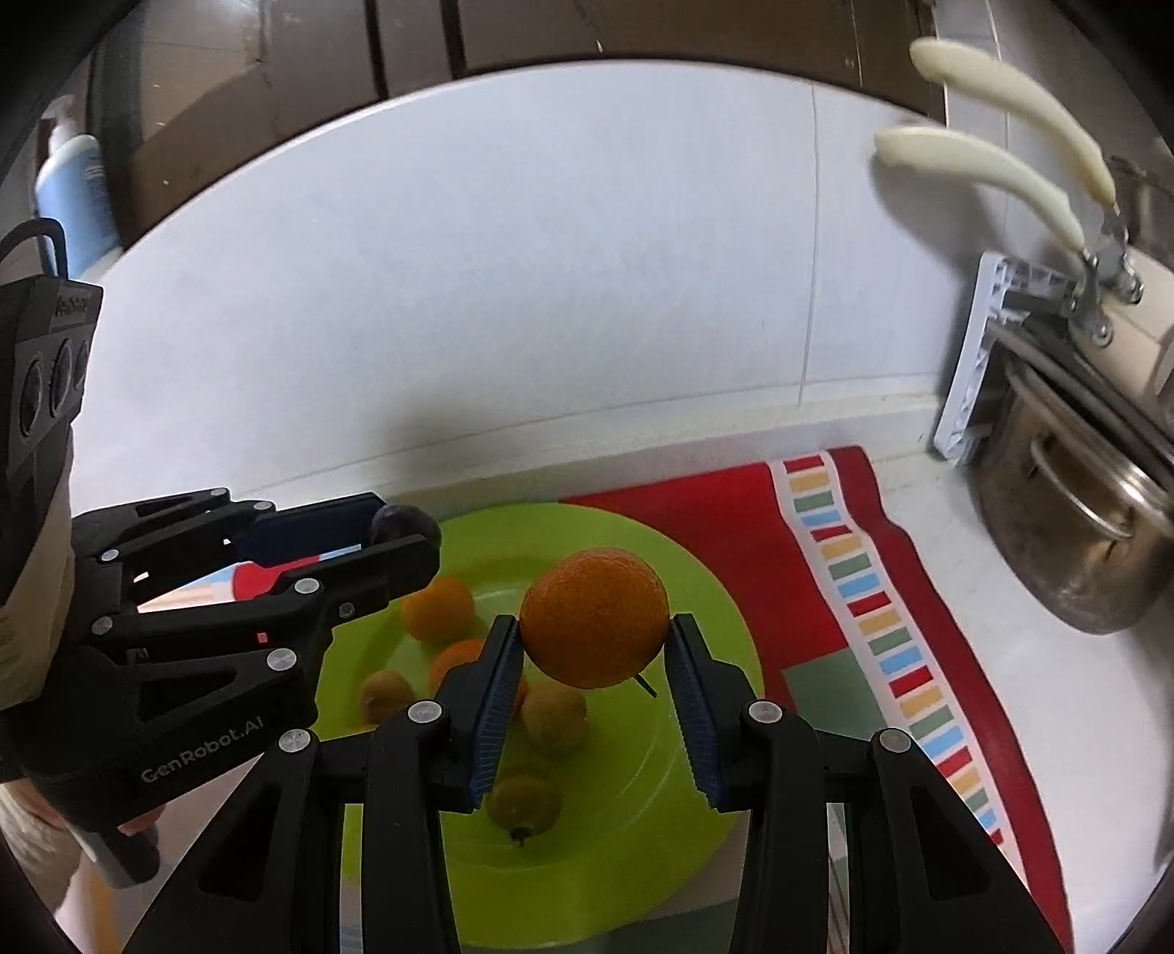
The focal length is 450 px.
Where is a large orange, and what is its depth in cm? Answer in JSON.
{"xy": [593, 617], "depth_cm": 9.9}
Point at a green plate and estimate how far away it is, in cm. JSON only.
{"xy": [633, 829], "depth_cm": 13.2}
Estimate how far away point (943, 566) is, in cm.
20.6
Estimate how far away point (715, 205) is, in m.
0.173
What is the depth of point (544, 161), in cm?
15.2
